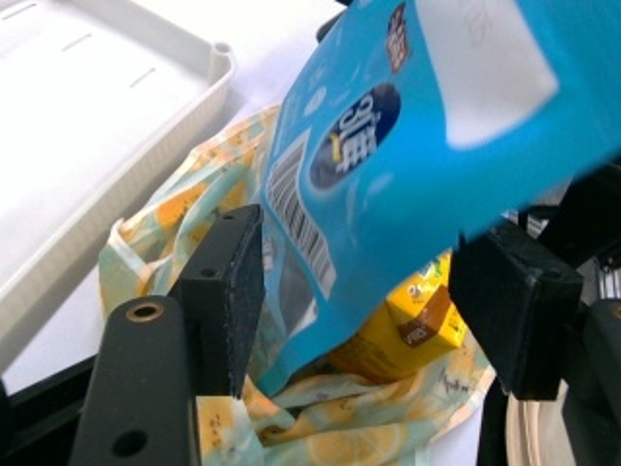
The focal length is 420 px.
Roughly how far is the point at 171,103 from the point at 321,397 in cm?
26.5

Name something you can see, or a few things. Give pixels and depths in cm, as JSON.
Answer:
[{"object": "blue snack pouch", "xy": [447, 125], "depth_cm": 9.2}]

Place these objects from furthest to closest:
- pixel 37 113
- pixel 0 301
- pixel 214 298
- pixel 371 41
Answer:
pixel 37 113, pixel 0 301, pixel 371 41, pixel 214 298

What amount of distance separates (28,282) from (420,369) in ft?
0.688

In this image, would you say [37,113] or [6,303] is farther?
[37,113]

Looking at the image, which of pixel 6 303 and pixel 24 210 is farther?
pixel 24 210

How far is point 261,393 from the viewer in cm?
19.2

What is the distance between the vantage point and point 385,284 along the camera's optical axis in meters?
0.105

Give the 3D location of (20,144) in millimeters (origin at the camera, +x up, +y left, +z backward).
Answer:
(61, 200, -289)

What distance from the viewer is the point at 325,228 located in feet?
0.396

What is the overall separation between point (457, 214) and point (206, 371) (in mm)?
58

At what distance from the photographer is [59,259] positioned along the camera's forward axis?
0.237 metres

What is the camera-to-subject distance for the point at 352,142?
0.116 m

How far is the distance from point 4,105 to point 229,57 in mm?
169

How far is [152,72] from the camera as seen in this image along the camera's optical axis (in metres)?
0.361

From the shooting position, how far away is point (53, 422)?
63 millimetres

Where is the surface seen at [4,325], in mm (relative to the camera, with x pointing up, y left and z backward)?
(-48, 159, -219)

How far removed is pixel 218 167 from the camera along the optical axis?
28.5cm
